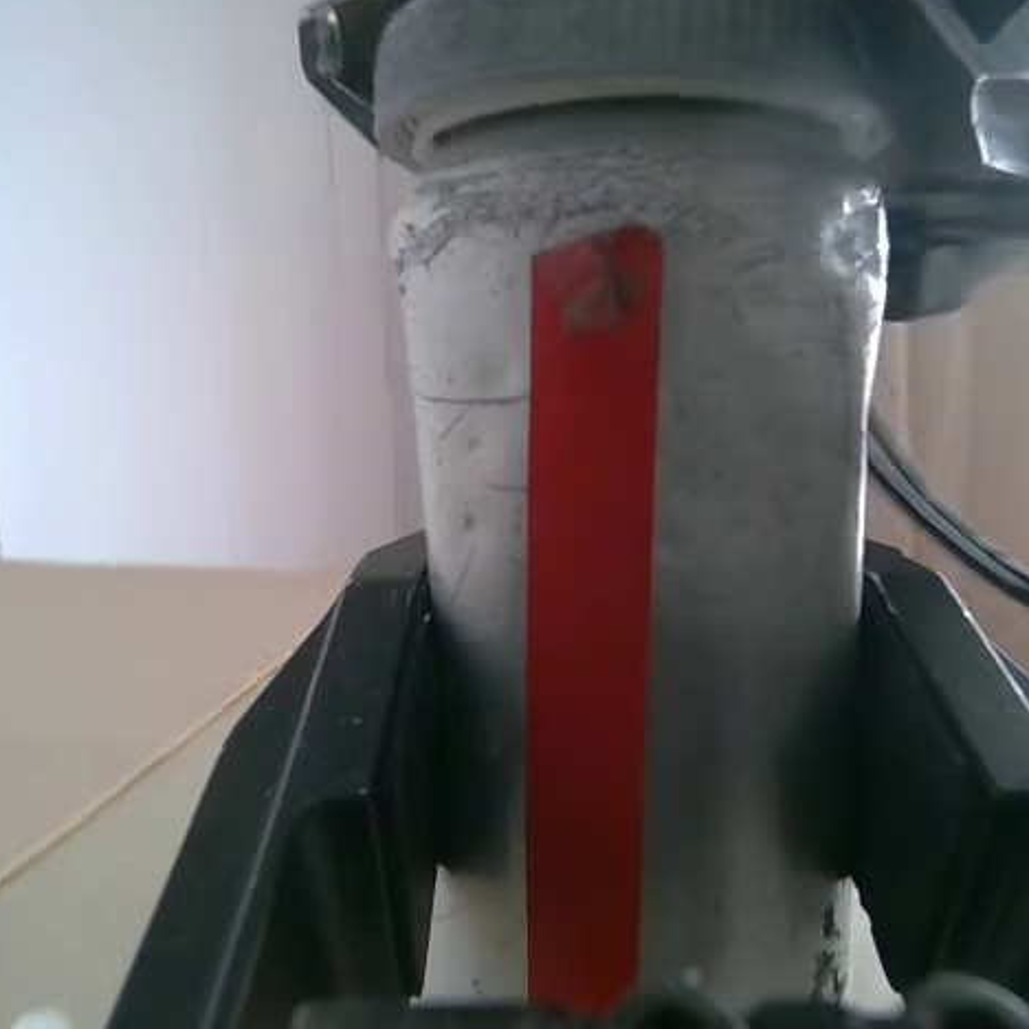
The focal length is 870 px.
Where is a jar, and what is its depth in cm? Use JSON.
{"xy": [627, 636], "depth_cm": 6.5}
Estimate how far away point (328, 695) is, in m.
0.07
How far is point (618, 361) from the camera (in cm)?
6.1
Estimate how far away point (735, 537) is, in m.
0.06
